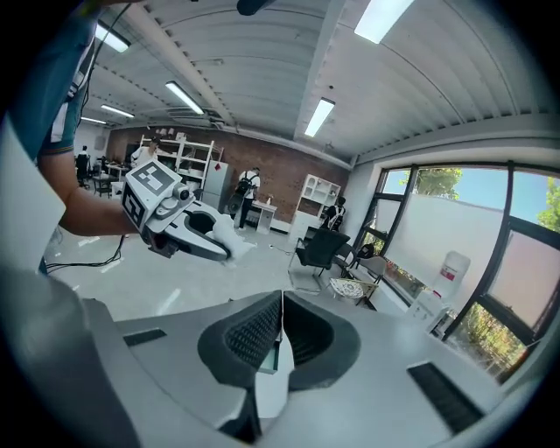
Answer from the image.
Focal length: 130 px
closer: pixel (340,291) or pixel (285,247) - Pixel (340,291).
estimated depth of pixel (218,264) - 1.97 meters.
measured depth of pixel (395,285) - 1.86 meters.
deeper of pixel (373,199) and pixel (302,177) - Pixel (302,177).
